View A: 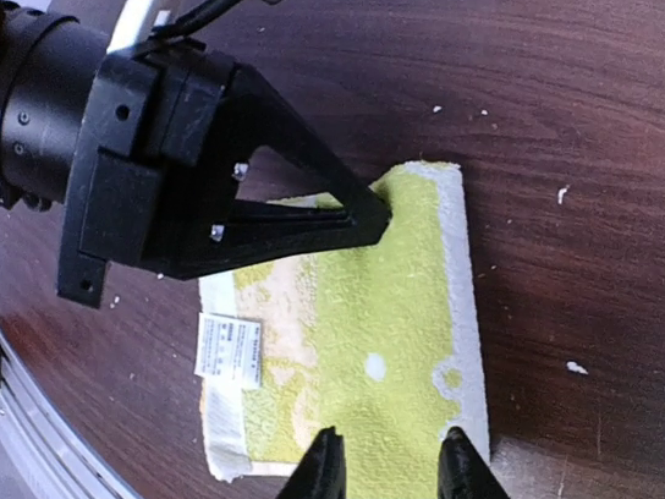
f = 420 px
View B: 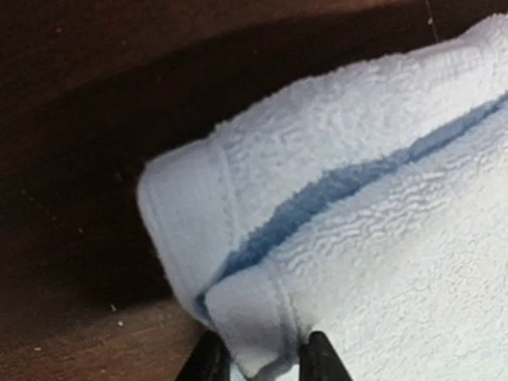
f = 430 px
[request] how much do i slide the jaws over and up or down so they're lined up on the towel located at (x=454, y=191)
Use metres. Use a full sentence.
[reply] Centering the claw on the towel located at (x=454, y=191) means moving it 0.04 metres to the right and 0.03 metres up.
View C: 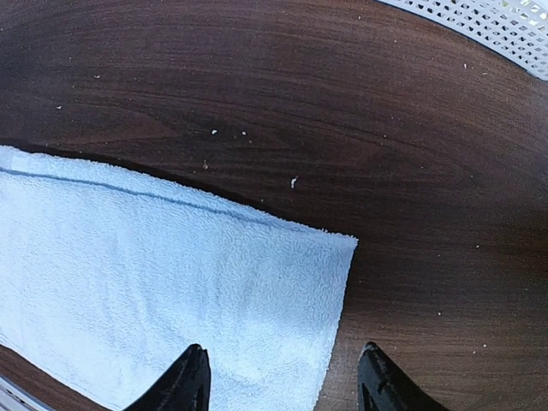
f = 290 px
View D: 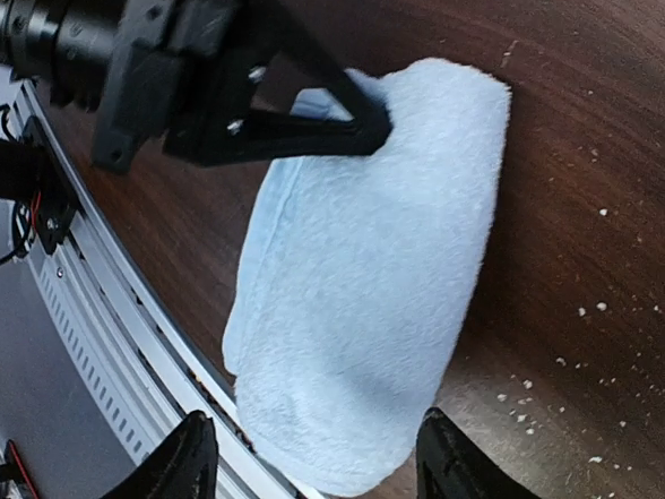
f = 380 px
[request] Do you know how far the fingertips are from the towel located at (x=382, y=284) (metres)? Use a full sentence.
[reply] Distance from the claw tips to the towel located at (x=382, y=284) is estimated at 0.06 metres.
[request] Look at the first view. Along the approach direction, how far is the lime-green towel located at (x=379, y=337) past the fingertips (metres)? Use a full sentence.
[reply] Counting only the direction the gripper points, the lime-green towel located at (x=379, y=337) is ahead of the jaw tips by 0.05 metres.
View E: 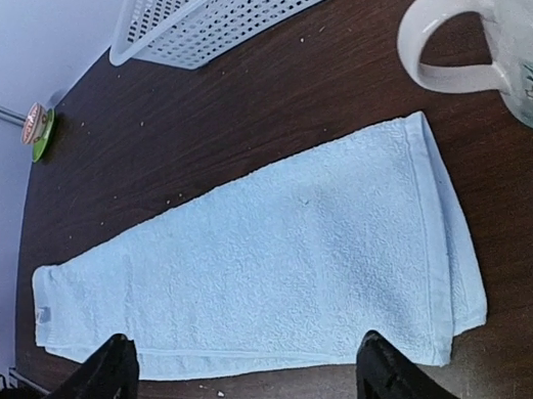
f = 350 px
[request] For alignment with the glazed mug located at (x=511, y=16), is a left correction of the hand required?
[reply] No.
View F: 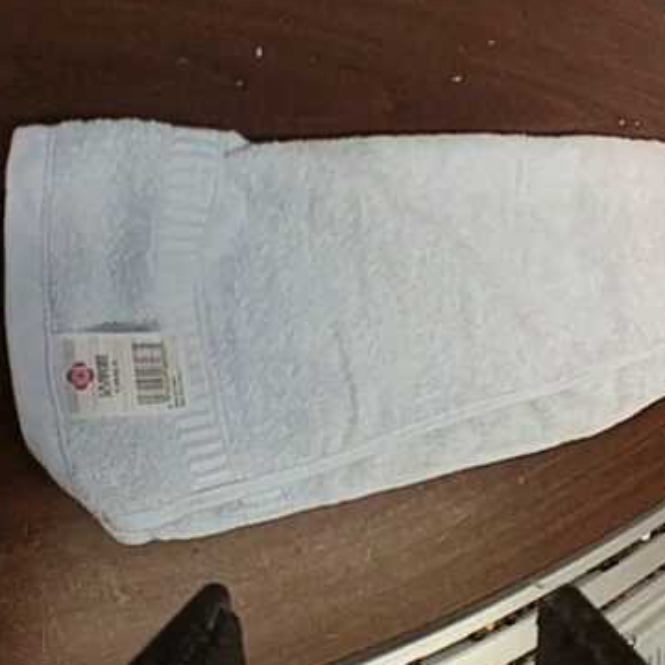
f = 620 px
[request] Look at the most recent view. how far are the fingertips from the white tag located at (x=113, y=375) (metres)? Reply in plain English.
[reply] Straight-line range from the fingertips to the white tag located at (x=113, y=375): 0.15 metres.
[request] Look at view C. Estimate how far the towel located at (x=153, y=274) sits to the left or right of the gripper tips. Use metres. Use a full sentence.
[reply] Taken left-right from the claw, the towel located at (x=153, y=274) is located 0.08 metres to the left.
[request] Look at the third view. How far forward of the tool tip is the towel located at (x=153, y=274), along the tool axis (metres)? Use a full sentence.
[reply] The remaining forward travel before the fingers are even with the towel located at (x=153, y=274) is 0.08 metres.
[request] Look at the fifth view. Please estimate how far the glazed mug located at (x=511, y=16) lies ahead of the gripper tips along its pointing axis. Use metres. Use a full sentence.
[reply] Counting only the direction the gripper points, the glazed mug located at (x=511, y=16) is ahead of the jaw tips by 0.05 metres.
